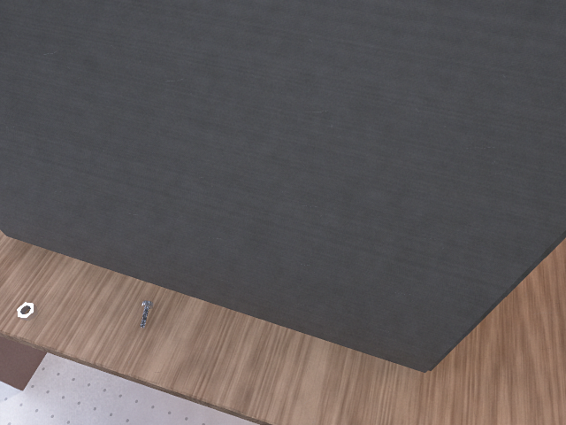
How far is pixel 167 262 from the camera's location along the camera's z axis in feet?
1.320

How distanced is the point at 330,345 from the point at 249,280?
0.120 m

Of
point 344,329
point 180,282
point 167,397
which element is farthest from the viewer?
point 167,397

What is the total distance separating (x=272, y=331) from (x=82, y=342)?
0.195 metres

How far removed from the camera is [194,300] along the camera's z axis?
0.454 m

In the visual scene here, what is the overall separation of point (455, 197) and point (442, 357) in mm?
221

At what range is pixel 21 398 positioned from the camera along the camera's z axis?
3.553 feet

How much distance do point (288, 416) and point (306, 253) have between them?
18.0cm

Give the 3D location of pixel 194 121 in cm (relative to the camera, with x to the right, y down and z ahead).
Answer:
(-4.9, -5.0, 23.0)

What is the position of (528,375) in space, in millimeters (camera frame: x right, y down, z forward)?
(238, 158, 406)

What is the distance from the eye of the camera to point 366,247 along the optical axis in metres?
0.271

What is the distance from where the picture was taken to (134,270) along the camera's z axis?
45.0 centimetres

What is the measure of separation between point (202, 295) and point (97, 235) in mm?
121

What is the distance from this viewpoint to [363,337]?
38.9 centimetres

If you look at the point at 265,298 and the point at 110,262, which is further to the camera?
the point at 110,262

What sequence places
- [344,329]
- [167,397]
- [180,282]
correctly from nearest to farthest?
[344,329] → [180,282] → [167,397]

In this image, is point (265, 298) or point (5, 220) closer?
point (265, 298)

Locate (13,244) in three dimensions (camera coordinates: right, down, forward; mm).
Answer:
(-320, 38, 497)

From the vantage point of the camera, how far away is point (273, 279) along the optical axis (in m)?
0.354

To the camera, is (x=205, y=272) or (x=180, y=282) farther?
(x=180, y=282)

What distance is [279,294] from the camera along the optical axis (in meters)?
0.375

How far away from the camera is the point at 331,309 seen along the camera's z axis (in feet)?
1.194

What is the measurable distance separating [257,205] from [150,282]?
24.2 centimetres
